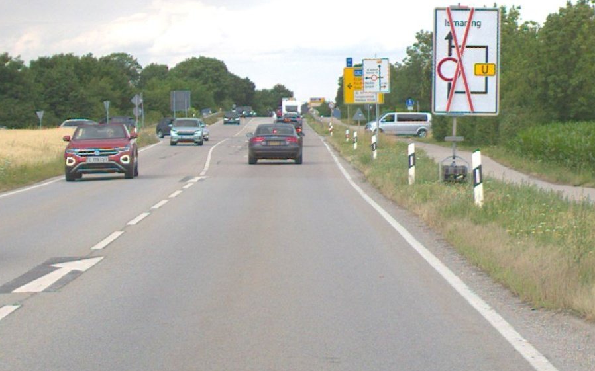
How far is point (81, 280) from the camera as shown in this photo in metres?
20.6

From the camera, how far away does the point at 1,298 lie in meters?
19.0

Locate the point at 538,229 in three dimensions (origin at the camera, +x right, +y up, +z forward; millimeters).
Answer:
(2593, -470, 24478)

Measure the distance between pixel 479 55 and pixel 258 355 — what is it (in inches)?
1117

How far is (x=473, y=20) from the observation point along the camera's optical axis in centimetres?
4231

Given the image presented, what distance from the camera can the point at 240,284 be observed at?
20414 millimetres

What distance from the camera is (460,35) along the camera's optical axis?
42331 millimetres

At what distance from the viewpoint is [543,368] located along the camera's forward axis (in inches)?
540

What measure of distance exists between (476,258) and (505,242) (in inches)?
14.3

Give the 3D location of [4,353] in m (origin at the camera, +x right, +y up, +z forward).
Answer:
(-1.86, -1.06, 14.49)

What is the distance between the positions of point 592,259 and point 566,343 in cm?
443

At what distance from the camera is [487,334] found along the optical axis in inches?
623

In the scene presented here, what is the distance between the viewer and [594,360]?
1414 cm

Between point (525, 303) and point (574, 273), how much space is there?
1.64ft

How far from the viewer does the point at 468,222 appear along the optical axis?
29.2 metres

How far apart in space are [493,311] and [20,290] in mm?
4510

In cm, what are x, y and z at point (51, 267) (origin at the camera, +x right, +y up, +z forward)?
(-248, -82, 2287)
